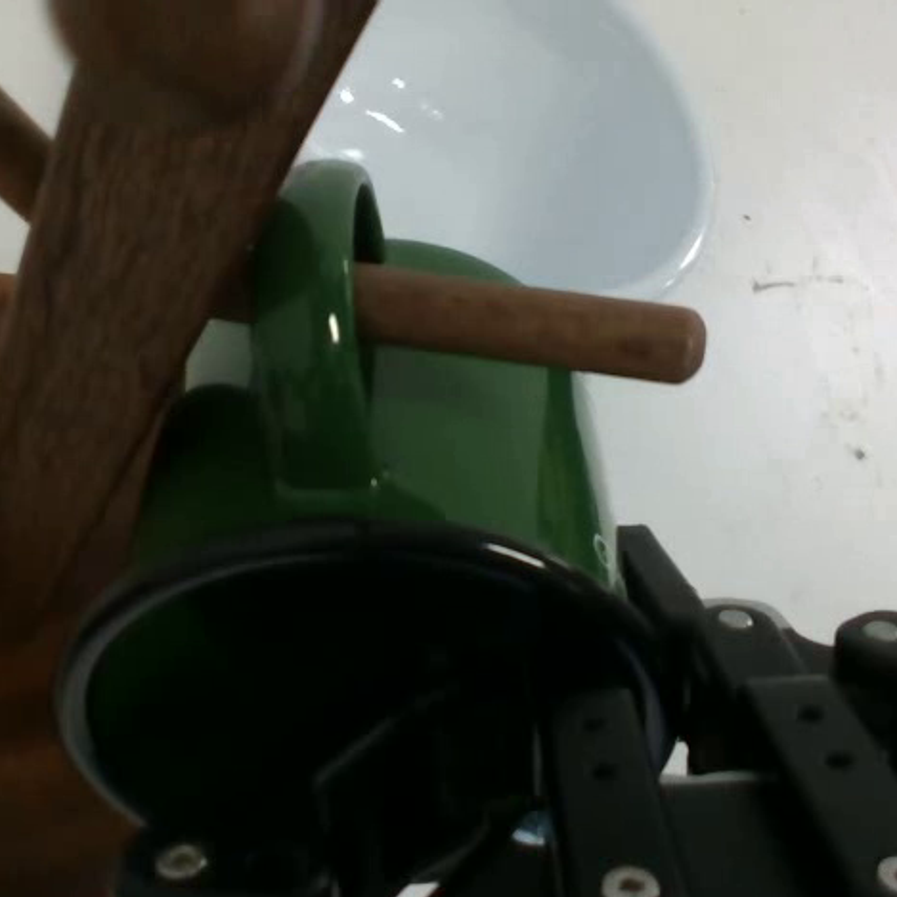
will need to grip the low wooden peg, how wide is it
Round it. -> 0.01 m
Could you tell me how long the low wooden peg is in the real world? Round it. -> Maybe 0.05 m.
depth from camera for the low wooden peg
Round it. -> Maybe 0.16 m.
